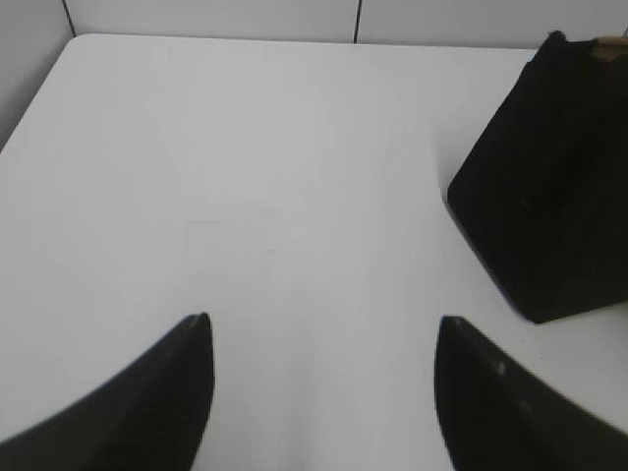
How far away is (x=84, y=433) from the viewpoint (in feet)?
0.234

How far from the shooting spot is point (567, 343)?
0.387 meters

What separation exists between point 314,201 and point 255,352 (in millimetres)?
169

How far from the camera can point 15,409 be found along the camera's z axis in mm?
342

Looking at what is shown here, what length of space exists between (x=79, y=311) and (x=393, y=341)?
0.822 ft

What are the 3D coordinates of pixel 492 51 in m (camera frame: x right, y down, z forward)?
(0.253, -0.260, 0.680)

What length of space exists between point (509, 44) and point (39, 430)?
0.784 m

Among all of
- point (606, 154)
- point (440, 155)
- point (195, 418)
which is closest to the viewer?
point (195, 418)

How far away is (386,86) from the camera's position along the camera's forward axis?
2.031 ft

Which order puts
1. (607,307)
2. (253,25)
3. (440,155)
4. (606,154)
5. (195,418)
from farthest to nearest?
(253,25) > (440,155) > (607,307) > (606,154) > (195,418)

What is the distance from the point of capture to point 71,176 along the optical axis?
488 mm

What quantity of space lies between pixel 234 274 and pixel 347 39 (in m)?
0.430

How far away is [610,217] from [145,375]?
0.339 meters

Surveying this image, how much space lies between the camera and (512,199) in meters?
0.404

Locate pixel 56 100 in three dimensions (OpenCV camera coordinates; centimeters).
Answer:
(-30.5, -16.0, 57.3)

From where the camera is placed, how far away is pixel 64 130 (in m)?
0.537

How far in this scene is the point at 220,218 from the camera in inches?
18.12

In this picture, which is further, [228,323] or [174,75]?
[174,75]

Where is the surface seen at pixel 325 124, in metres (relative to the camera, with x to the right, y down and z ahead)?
(0.014, -0.130, 0.563)

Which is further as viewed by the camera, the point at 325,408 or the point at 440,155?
the point at 440,155

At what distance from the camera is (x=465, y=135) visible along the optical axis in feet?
1.826

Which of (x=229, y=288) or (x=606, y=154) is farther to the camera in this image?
(x=229, y=288)

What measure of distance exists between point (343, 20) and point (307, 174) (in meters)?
0.289
